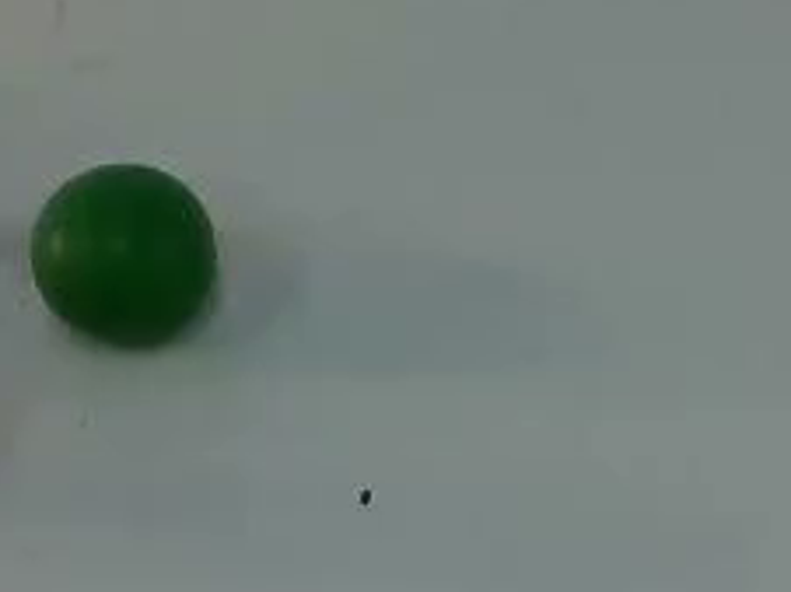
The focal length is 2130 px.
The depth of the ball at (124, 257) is 50.9 centimeters.
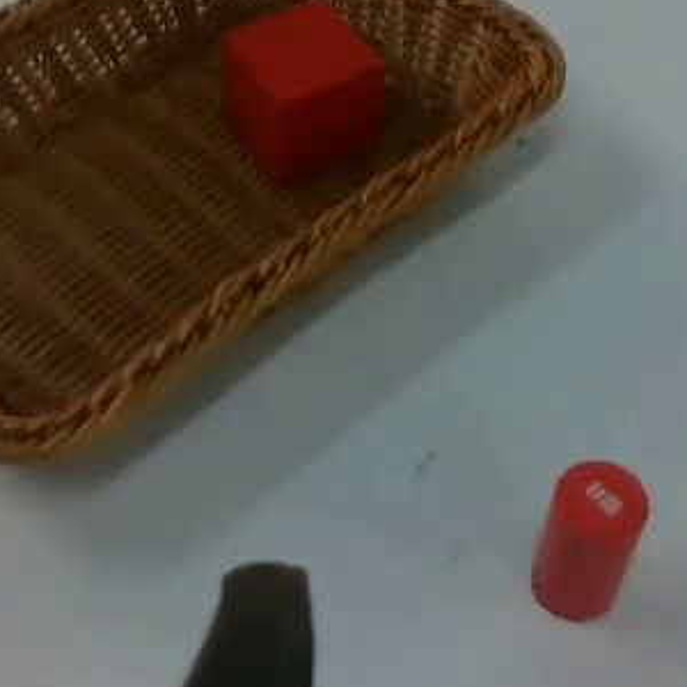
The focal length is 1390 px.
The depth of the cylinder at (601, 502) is 43.7 centimeters.
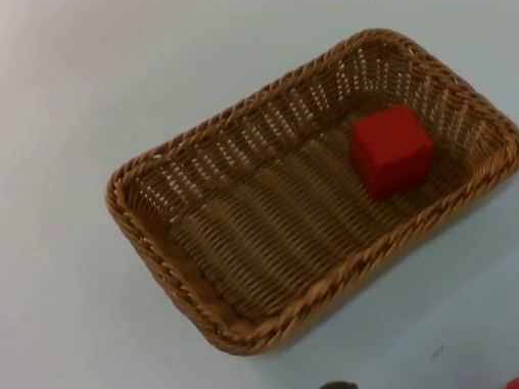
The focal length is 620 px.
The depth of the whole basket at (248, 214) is 53.3 centimeters.
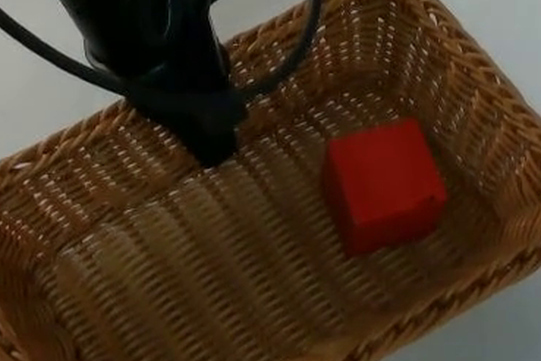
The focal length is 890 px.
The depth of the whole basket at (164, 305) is 49.4 centimeters.
